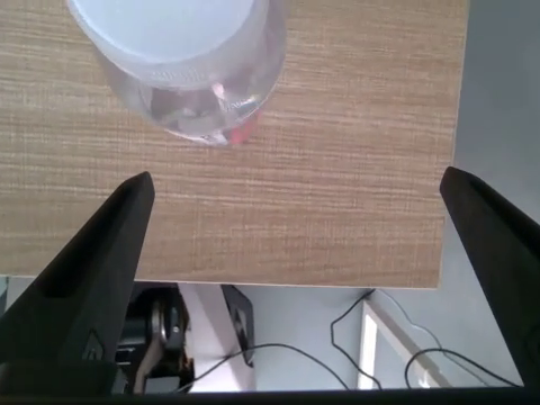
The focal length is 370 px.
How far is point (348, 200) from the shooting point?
27.1 cm

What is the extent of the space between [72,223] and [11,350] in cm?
20.9

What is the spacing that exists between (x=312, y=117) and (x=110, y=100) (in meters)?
0.138

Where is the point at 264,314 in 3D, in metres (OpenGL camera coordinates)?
(-0.013, -0.312, -1.033)

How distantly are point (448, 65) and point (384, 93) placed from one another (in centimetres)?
5.5

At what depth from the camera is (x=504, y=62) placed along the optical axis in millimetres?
1023

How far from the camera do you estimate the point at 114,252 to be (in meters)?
0.093

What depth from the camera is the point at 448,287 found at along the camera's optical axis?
42.79 inches

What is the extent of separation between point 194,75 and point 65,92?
200 millimetres

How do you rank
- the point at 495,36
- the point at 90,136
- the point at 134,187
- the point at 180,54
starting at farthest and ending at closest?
1. the point at 495,36
2. the point at 90,136
3. the point at 134,187
4. the point at 180,54

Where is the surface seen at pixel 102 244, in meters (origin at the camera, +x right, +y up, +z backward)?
(-0.042, -0.010, -0.092)

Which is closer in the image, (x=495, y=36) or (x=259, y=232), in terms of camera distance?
(x=259, y=232)

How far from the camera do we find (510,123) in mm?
1039

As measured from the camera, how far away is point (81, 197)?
0.252 metres

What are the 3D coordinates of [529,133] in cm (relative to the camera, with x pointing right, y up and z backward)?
(73.9, 19.7, -104.7)

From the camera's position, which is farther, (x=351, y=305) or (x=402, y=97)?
(x=351, y=305)

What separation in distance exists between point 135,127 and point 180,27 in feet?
0.616

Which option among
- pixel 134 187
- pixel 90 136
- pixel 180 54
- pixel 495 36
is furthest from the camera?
pixel 495 36

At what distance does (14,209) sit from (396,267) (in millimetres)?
277

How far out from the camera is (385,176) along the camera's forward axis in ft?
0.893

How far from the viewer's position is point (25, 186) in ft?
0.811

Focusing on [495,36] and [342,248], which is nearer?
[342,248]

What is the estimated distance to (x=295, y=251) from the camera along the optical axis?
0.891ft
